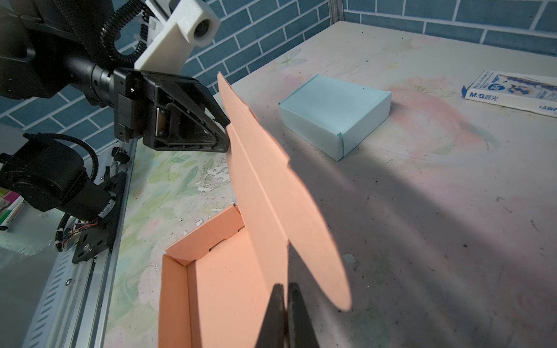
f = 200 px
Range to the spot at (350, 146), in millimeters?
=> Approx. 289 mm
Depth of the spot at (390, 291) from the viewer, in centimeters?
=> Approx. 18.4 cm
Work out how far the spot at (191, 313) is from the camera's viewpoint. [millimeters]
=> Approx. 226 mm
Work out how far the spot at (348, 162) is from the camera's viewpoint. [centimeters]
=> Approx. 28.6 cm
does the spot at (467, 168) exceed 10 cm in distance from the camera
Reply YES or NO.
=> YES
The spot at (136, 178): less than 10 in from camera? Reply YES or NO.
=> NO
